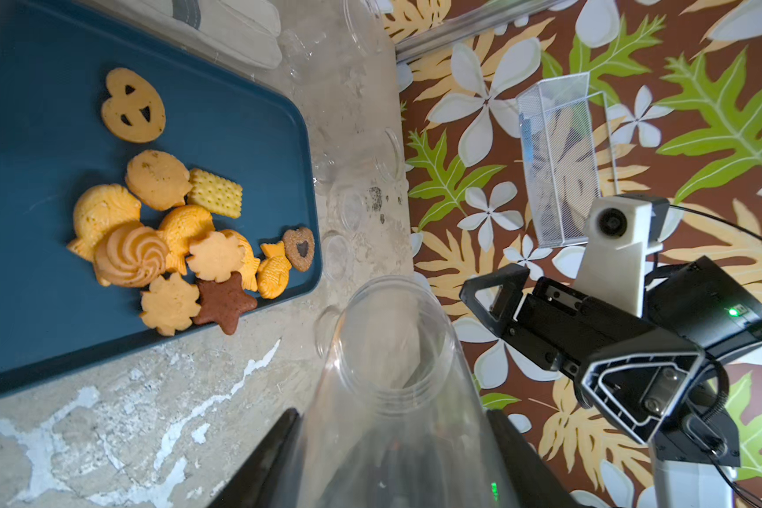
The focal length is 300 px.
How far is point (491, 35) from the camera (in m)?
0.651
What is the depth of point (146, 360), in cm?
22.7
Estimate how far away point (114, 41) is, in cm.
21.4
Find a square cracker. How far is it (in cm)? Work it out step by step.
Pixel: (215, 194)
Opposite edges: (209, 211), (221, 177)
Apparent size = sqrt((221 - 209)^2 + (211 - 177)^2) = 36 px
Real size: about 3.3 cm
Depth = focal length * real size / apparent size = 300 * 3.3 / 36 = 27.5 cm
